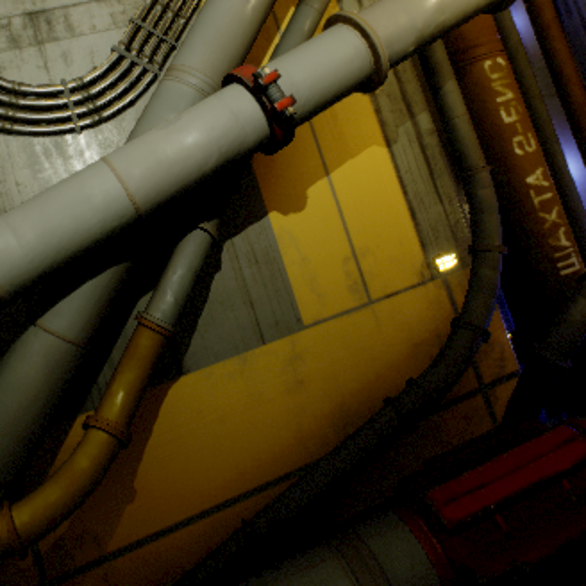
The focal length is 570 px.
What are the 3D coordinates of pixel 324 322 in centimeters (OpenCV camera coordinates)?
(24, 22, 514)

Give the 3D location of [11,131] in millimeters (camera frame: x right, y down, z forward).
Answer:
(-2210, -1252, 4104)

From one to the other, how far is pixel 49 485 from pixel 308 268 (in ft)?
8.54

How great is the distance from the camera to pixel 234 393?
16.0 feet

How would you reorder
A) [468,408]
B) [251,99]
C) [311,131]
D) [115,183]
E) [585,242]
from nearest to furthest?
[115,183] < [251,99] < [311,131] < [468,408] < [585,242]

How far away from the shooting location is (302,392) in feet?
16.7

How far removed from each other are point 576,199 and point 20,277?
210 inches

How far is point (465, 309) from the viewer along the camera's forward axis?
5.40 metres

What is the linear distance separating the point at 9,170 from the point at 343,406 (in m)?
3.38

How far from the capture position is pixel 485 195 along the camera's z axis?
5.38 m

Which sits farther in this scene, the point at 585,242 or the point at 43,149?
the point at 585,242

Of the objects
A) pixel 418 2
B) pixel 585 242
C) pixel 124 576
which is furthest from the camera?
pixel 585 242

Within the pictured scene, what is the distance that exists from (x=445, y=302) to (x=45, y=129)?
383 cm

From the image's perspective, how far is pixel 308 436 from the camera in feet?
16.8

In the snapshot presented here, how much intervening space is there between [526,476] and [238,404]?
2.08m

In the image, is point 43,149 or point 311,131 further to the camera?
point 311,131

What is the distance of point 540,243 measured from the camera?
18.5 feet

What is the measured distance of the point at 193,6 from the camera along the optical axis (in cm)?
456

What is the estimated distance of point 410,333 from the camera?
5430mm

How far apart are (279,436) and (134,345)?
65.6 inches

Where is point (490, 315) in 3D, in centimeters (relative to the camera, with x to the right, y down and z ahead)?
(168, 14, 536)

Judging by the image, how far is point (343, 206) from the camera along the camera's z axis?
5.18 meters

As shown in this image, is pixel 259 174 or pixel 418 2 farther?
pixel 259 174
